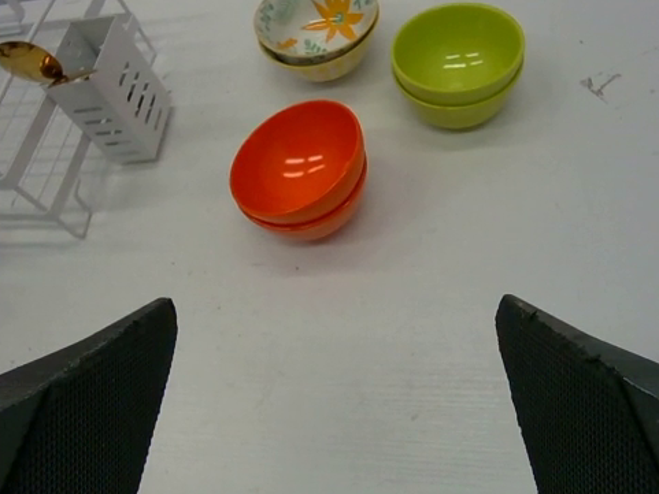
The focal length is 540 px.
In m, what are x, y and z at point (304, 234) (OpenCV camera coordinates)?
(-0.019, -0.010, 0.415)

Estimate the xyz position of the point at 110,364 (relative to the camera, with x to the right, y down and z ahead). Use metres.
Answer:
(-0.043, 0.023, 0.108)

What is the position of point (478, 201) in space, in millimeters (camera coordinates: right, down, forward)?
(125, -38, 446)

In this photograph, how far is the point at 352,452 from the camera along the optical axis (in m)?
0.38

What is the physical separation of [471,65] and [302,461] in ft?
1.18

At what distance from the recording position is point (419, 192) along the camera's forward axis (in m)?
0.46

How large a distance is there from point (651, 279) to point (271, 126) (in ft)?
1.03

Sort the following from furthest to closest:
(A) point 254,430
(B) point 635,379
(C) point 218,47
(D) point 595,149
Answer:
1. (C) point 218,47
2. (D) point 595,149
3. (A) point 254,430
4. (B) point 635,379

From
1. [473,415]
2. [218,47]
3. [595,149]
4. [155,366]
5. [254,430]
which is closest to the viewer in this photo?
[155,366]

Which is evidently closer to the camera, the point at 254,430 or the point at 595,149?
the point at 254,430

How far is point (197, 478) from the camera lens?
0.39 m

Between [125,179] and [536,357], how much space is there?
500mm

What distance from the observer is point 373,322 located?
417 millimetres

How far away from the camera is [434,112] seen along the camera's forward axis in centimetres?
44.8

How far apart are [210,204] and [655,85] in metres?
0.42

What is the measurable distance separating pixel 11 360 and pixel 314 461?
0.28 meters

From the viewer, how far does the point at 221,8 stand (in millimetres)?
644

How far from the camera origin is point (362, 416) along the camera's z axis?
386mm

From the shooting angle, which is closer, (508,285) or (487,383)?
(487,383)

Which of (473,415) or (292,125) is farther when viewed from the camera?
(292,125)

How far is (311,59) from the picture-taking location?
0.49 metres

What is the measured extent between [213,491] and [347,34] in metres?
0.43

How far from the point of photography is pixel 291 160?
0.45 metres
